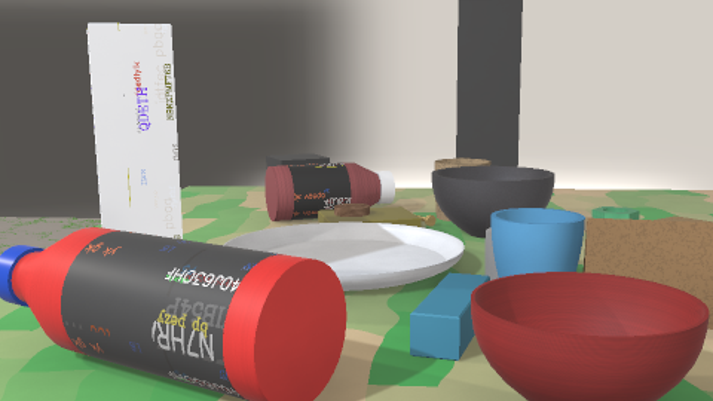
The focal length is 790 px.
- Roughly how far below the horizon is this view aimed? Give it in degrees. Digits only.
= 9
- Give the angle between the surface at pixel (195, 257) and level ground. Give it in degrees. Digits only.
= 20
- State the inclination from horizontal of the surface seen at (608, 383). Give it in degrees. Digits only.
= 67
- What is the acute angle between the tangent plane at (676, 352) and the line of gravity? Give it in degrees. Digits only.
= 8
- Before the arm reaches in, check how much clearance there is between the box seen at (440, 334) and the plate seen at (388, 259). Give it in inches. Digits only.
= 1.4
